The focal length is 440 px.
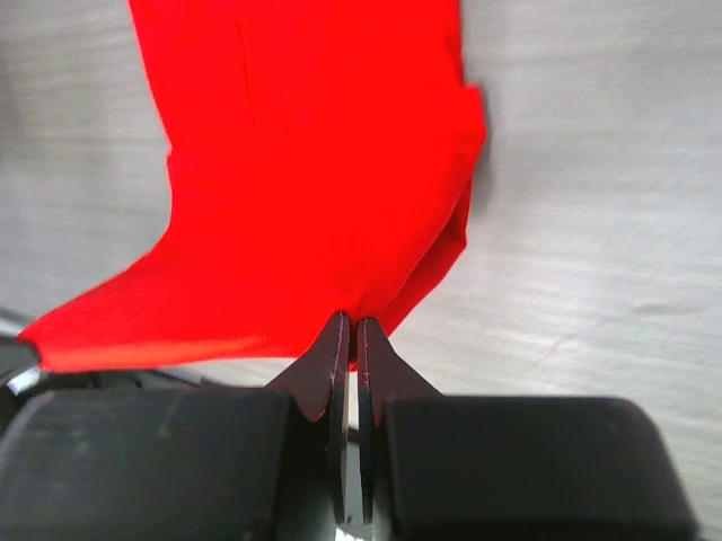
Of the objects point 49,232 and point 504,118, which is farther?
point 49,232

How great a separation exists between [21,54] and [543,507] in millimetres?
552

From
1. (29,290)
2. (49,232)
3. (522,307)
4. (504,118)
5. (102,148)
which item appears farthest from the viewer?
(29,290)

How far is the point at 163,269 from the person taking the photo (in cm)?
31.4

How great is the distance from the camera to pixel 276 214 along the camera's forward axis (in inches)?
12.05

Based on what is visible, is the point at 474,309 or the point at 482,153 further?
the point at 474,309

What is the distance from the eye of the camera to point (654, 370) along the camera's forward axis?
259 millimetres

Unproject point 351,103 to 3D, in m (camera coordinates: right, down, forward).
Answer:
(-0.007, -0.106, 0.280)

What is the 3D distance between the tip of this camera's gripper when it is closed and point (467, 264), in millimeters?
158

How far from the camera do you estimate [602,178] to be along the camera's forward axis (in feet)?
0.79

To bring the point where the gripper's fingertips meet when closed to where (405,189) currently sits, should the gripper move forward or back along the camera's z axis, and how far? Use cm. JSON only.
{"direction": "forward", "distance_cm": 10.7}

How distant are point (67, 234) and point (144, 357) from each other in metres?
0.31

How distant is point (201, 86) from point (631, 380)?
35.3 cm

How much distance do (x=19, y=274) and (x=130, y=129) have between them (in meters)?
0.30

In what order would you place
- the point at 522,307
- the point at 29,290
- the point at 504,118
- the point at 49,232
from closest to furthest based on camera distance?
the point at 504,118 → the point at 522,307 → the point at 49,232 → the point at 29,290

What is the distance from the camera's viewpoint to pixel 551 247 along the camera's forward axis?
0.864ft

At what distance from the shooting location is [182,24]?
316 mm

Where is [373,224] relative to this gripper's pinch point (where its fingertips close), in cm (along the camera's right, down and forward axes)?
(0.9, -4.4, 10.8)

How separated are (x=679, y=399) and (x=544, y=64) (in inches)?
8.21

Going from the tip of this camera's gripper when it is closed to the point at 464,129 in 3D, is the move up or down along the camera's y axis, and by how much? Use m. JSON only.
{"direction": "up", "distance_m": 0.100}

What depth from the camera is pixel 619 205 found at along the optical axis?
0.24 metres

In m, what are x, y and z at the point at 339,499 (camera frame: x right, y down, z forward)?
(-0.004, 0.037, 0.071)

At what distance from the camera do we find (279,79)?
296 mm

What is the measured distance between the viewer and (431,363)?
1.063ft

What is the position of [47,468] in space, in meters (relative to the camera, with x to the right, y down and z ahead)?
(-0.023, 0.014, 0.031)

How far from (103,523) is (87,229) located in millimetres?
504
